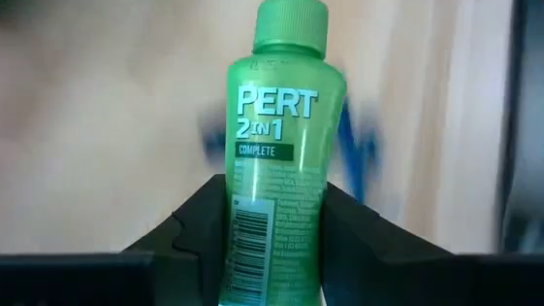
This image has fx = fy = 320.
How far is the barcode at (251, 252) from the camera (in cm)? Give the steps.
True size ≈ 1.0 cm
Endpoints: (230, 251), (269, 253)
Size in the image = √((269 − 230)² + (253 − 251)²) = 39 px
Distance from the camera = focal length × true size / size in the image = 320 × 1.0 / 39 = 8.2 cm
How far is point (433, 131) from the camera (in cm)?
26.3
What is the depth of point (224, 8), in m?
0.231
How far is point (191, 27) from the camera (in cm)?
22.1
